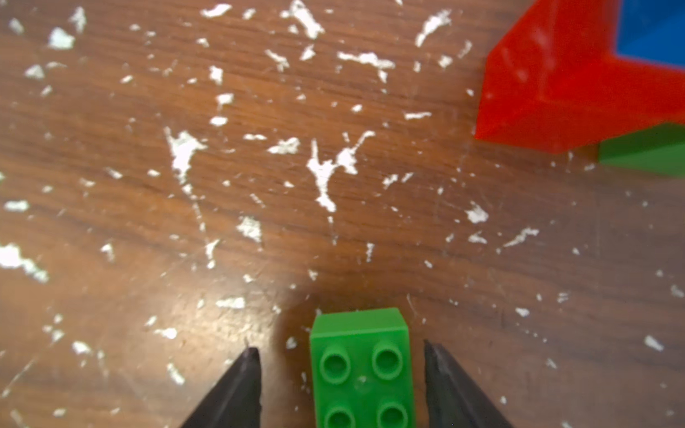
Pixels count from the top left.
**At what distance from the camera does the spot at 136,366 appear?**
0.111 meters.

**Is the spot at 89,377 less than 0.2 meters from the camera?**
Yes.

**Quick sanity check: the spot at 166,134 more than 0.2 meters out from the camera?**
No.

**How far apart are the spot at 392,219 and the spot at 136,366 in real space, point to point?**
0.115 meters.

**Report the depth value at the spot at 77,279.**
0.111 meters.

